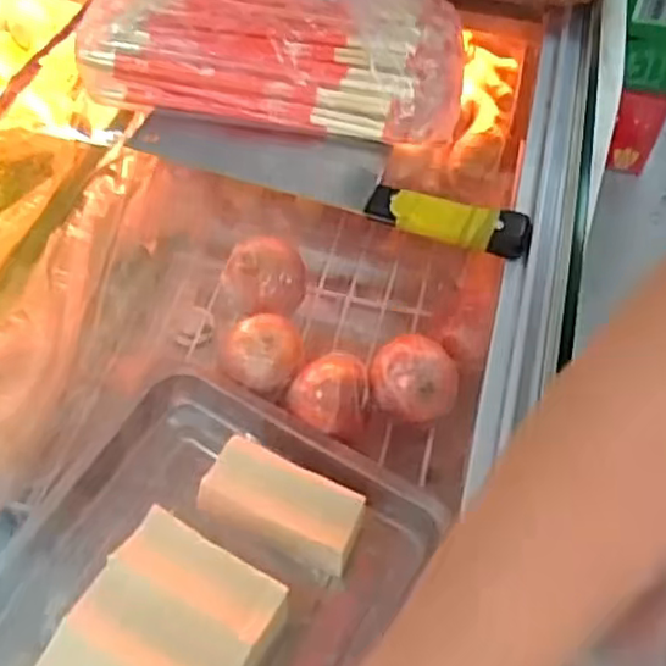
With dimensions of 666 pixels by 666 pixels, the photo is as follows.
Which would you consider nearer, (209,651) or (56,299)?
(209,651)

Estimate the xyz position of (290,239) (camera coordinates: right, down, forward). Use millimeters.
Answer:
(-44, -99, 852)

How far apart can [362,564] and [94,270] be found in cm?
34.5

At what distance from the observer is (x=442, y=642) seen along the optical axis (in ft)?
0.986

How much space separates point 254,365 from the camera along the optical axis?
703 mm

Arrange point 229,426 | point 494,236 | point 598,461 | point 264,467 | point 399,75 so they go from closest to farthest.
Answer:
point 598,461, point 494,236, point 399,75, point 264,467, point 229,426

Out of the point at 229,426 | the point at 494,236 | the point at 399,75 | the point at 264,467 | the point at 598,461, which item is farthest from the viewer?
the point at 229,426

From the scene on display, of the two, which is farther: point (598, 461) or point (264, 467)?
point (264, 467)

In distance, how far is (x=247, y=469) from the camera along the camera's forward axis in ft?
2.090

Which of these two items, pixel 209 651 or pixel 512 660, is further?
pixel 209 651

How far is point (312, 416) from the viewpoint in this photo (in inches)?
26.97

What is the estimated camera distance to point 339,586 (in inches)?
25.72

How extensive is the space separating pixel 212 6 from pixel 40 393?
0.329 m

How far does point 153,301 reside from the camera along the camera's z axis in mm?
785

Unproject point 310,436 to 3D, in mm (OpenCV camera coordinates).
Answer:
(-18, 81, 683)

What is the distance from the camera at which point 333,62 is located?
541 millimetres

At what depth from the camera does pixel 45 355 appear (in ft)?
2.193

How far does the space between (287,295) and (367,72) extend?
0.913 ft

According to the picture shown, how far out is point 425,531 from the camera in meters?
0.651

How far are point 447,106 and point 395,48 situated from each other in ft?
0.176

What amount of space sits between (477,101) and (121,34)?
33.2 cm

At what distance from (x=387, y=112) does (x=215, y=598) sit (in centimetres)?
35.4

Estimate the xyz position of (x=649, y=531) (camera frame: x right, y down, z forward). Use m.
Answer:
(0.106, 0.065, 0.286)
